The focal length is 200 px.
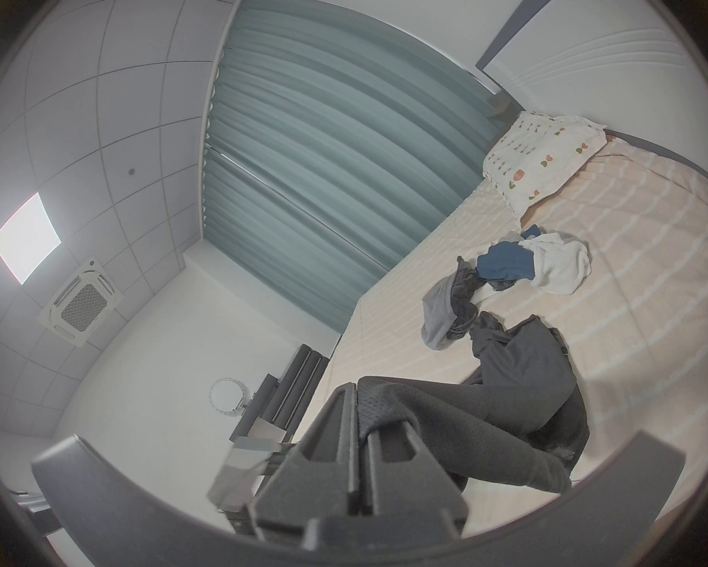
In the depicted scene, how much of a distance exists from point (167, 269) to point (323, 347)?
274.2 centimetres

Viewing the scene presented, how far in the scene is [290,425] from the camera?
89.10 inches

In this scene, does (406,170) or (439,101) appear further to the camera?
(406,170)

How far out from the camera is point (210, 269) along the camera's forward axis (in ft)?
8.922

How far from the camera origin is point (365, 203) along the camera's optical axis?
1.675 metres

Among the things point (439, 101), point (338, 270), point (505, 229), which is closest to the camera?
point (505, 229)

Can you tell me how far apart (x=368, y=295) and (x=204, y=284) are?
2781 millimetres

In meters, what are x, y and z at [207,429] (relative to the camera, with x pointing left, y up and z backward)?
(1.958, -1.970, -1.985)

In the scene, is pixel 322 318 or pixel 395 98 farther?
pixel 322 318

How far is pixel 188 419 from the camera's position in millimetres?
1931

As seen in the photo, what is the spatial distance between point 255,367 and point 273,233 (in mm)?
1948

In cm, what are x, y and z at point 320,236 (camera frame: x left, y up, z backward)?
(35.0, 48.5, -207.8)

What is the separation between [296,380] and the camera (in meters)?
2.608

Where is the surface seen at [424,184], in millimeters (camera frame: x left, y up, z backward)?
(-538, 750, -1405)

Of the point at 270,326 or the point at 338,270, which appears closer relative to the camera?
the point at 338,270

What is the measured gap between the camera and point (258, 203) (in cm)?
204.5

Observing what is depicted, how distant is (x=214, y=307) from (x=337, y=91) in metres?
3.204

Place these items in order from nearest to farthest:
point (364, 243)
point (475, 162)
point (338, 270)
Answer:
point (475, 162)
point (364, 243)
point (338, 270)

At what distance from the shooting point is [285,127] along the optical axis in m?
1.404

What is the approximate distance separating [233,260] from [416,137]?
10.015ft

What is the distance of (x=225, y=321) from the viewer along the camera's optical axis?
2.789 m

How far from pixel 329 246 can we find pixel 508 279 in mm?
1822

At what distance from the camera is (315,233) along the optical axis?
2.064m
